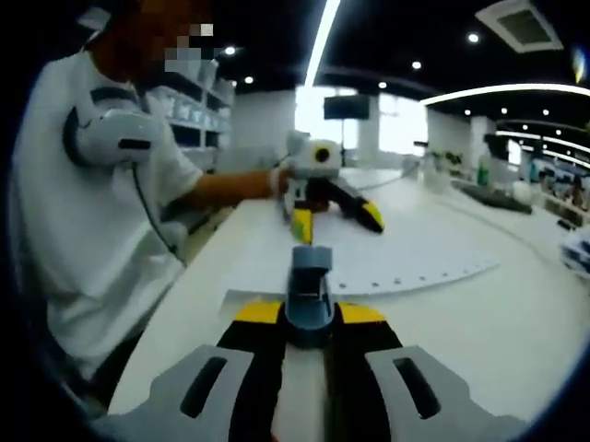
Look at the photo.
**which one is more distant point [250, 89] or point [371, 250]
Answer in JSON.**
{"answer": "point [250, 89]"}

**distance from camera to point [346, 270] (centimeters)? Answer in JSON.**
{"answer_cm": 17.6}

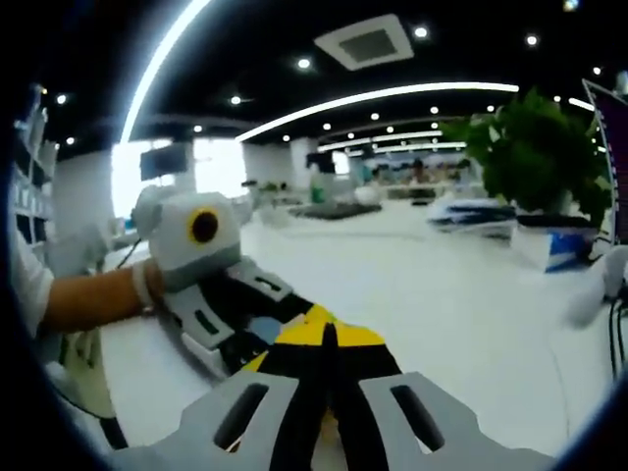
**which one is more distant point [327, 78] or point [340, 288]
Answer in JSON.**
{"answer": "point [327, 78]"}

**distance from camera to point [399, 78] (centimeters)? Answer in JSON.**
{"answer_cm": 289.0}

